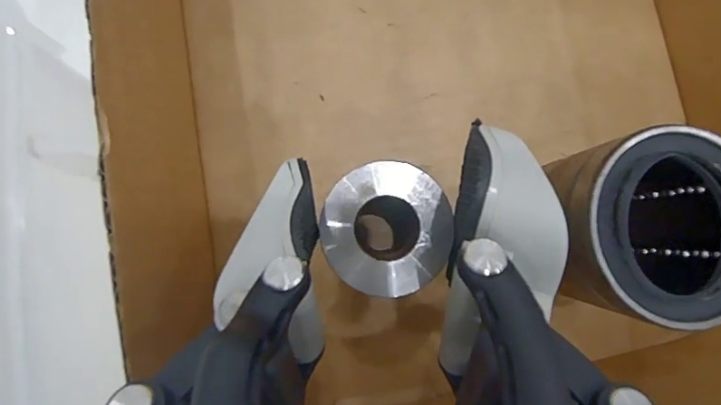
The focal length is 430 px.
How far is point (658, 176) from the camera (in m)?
0.119
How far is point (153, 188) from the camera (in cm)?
12.5
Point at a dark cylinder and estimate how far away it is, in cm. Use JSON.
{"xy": [667, 210], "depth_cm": 12.5}
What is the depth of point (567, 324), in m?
0.168
